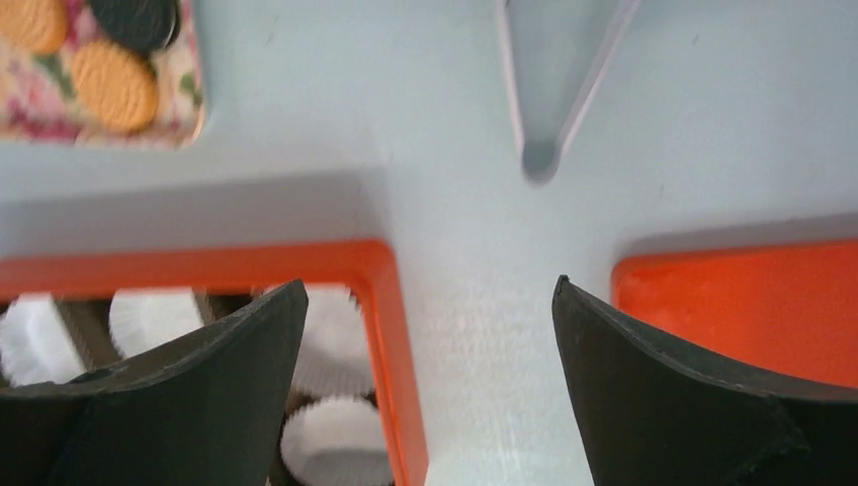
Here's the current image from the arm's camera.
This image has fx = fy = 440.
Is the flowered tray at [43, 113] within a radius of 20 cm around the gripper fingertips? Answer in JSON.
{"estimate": false}
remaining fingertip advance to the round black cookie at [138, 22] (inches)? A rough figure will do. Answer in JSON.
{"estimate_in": 6}
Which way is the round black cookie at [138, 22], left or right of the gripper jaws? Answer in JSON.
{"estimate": "left"}
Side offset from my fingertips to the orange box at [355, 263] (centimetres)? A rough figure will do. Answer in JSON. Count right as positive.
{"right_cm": -4}
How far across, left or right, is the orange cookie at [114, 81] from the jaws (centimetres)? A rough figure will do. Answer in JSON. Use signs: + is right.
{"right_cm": -18}
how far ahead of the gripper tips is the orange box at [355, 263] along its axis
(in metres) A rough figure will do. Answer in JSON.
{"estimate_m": 0.06}
